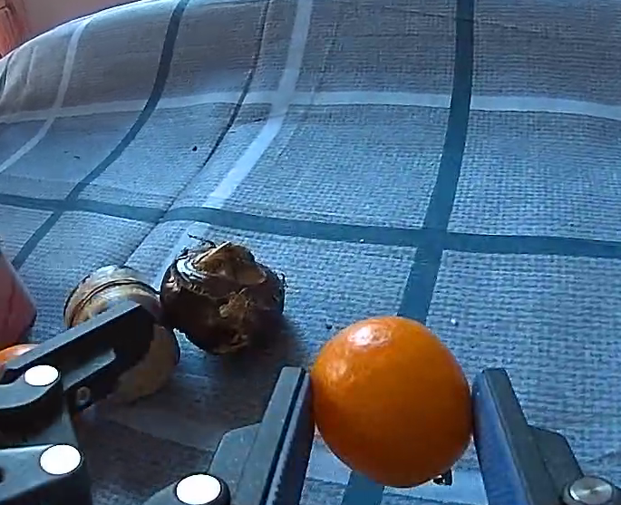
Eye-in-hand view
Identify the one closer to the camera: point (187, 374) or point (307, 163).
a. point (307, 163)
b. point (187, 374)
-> b.
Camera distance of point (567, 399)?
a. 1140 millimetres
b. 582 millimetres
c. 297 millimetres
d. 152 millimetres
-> d.
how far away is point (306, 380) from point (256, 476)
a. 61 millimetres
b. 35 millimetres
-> b.
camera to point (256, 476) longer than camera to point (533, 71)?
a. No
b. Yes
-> a.
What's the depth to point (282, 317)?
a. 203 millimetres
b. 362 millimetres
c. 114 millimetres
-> a.
